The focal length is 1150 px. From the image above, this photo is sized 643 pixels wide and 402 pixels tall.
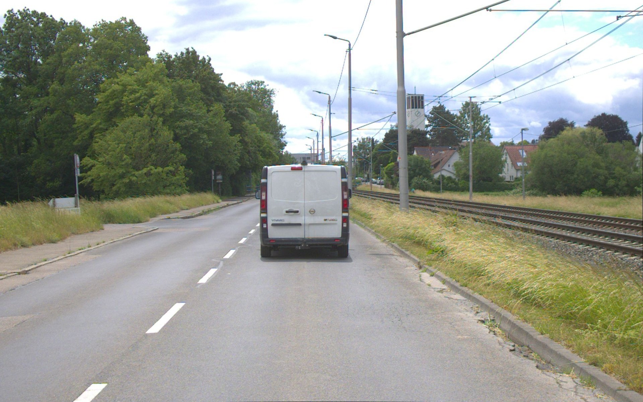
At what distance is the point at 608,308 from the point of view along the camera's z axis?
10212mm

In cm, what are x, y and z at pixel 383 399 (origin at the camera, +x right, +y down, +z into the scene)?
(48, 148, 847)

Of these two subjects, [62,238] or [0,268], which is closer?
[0,268]

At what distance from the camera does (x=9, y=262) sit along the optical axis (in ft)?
78.4

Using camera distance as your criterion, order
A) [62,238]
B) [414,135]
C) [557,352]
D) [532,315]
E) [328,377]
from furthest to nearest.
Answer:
[62,238] → [414,135] → [532,315] → [557,352] → [328,377]

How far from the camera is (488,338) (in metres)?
11.7

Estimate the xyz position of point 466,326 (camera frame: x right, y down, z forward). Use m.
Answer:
(1.62, 1.41, 12.66)

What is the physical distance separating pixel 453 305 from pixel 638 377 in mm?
6377

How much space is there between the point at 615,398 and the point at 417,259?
15.5 m

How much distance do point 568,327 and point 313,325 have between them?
2.82 m

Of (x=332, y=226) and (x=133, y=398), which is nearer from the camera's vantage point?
(x=133, y=398)

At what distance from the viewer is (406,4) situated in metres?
29.4

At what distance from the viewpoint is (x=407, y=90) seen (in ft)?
96.6

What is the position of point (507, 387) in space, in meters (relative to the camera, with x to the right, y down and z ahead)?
(1.44, 1.45, 8.81)

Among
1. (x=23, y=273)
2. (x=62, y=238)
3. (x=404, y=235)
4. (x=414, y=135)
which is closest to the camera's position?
(x=23, y=273)

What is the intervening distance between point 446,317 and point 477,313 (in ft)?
1.77

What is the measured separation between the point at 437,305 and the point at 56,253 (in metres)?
14.7

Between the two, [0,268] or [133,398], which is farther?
[0,268]

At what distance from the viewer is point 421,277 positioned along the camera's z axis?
1945cm

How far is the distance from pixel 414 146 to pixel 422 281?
444 inches

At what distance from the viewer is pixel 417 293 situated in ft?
54.4

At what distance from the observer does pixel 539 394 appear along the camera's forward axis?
8630 mm

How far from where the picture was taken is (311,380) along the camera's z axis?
359 inches
